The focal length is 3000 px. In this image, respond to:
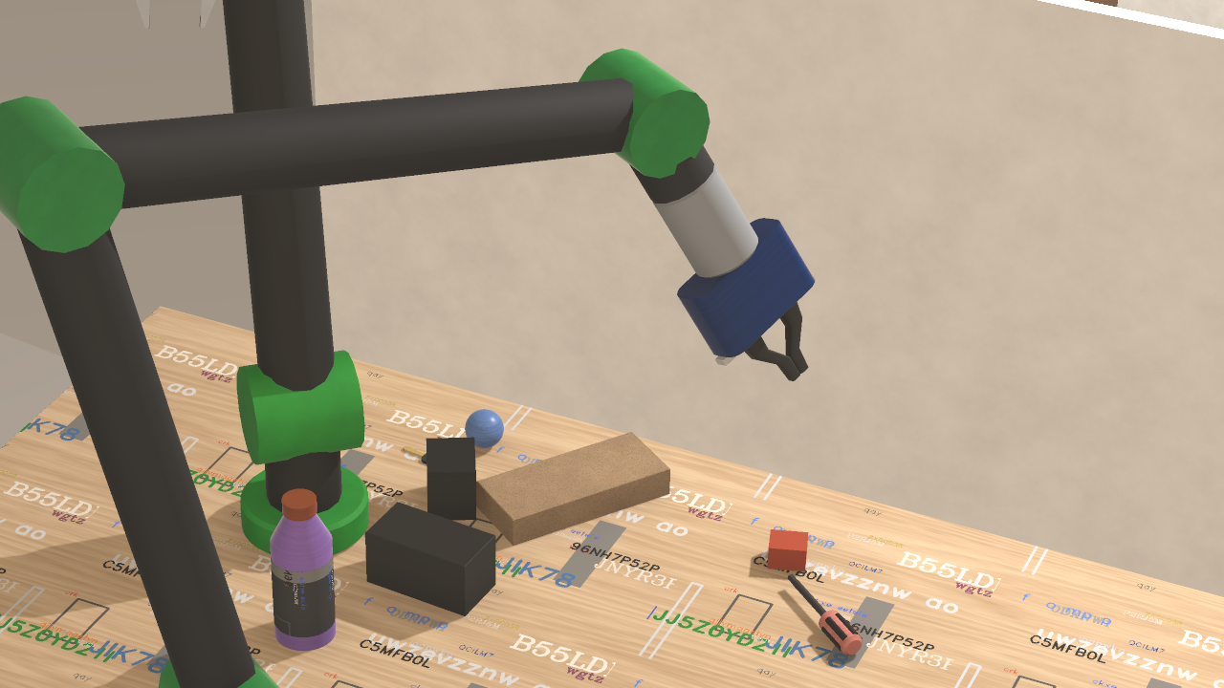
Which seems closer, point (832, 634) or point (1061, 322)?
point (832, 634)

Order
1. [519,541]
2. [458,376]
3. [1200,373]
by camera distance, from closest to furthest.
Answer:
[519,541]
[1200,373]
[458,376]

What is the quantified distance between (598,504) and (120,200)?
89.5cm

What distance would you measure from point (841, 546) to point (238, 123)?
89.8 centimetres

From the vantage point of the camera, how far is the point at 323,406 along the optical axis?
2.691m

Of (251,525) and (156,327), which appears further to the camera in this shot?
(156,327)

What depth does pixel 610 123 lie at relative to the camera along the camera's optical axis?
235.5 cm

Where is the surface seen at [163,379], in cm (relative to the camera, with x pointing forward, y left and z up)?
(300.2, 44.9, -3.6)

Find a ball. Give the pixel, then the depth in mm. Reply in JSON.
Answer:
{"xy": [484, 428], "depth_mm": 2887}

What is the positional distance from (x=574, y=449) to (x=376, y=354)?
2.118 ft

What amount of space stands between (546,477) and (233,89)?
0.488 meters

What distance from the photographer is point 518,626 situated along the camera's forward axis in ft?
8.786

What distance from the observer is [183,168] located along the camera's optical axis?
2062mm

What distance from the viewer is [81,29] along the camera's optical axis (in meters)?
5.627

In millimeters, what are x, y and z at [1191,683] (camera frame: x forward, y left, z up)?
(2627, -507, -297)

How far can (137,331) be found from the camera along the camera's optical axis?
6.874 feet

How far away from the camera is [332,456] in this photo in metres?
2.738

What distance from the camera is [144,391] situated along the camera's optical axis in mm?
2116
